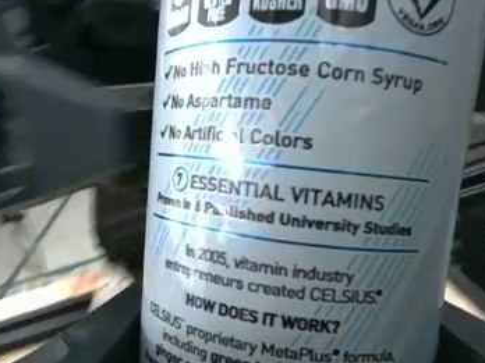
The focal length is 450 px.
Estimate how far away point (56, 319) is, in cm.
67.2
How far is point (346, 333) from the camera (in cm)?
6.8
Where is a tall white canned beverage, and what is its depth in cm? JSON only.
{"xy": [319, 56], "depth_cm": 6.3}
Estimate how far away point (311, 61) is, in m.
0.06
